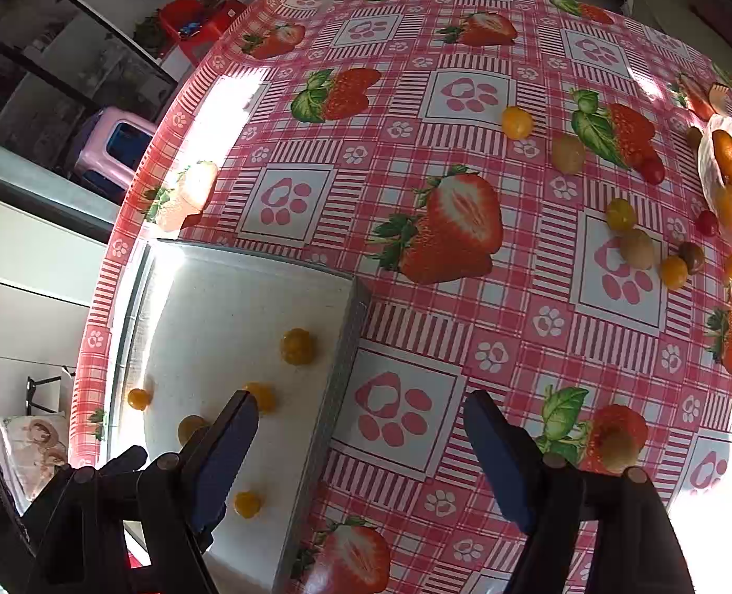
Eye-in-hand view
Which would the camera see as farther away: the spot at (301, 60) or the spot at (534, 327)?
The spot at (301, 60).
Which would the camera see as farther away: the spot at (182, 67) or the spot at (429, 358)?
The spot at (182, 67).
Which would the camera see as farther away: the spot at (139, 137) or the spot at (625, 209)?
The spot at (139, 137).
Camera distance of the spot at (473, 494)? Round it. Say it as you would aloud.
Sixteen centimetres.
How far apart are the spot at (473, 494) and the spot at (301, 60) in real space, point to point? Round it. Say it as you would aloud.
Forty-three centimetres.
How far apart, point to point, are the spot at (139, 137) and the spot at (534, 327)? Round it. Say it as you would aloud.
One hundred sixty-one centimetres.
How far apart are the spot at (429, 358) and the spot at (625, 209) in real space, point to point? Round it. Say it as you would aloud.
Sixteen centimetres.
